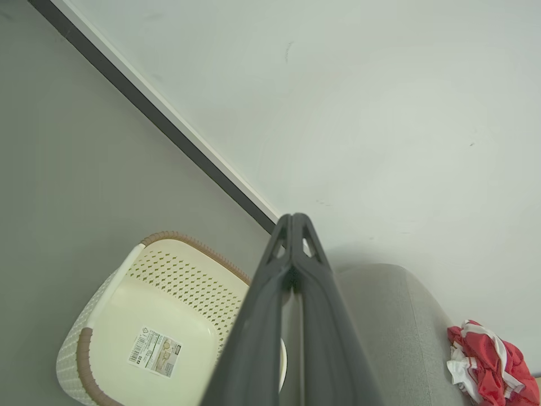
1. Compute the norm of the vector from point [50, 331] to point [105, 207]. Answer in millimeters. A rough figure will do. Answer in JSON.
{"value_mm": 208}
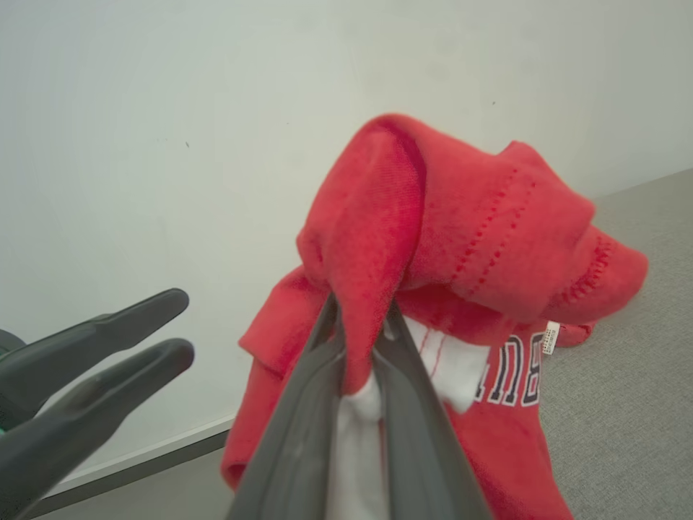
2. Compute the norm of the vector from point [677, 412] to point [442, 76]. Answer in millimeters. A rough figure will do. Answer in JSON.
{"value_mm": 578}
